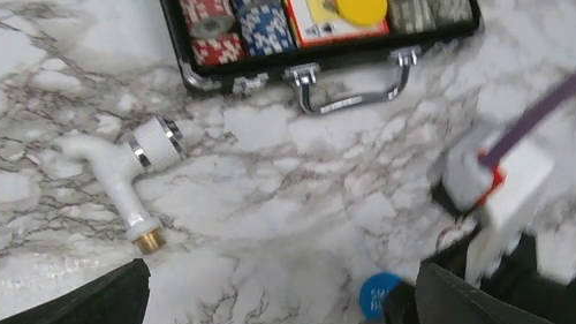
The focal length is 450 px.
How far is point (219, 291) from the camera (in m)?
0.38
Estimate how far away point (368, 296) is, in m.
0.41
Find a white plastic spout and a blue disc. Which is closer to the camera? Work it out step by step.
White plastic spout: at (154, 145), depth ≈ 33.9 cm
Blue disc: at (372, 293), depth ≈ 41.0 cm
Compare the depths: 33.9 < 41.0
Answer: white plastic spout
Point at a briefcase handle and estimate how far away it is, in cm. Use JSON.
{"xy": [303, 76], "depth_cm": 38.4}
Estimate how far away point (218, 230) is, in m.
0.38
